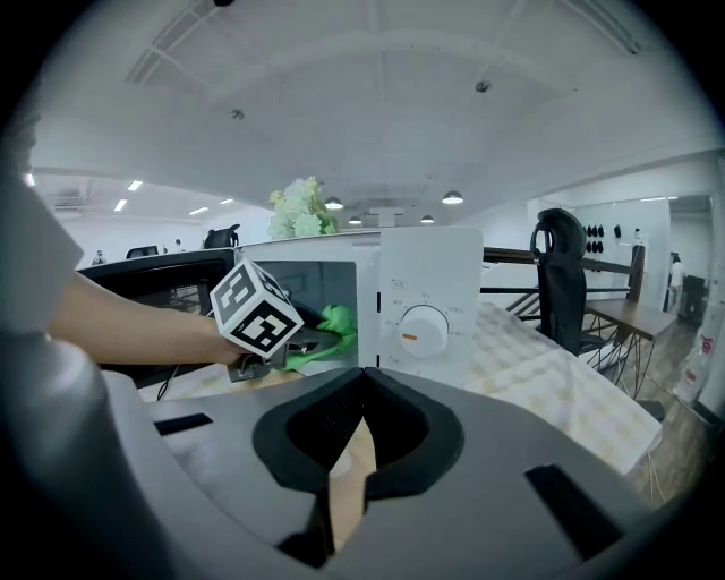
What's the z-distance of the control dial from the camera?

12.6 centimeters

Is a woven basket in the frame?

No

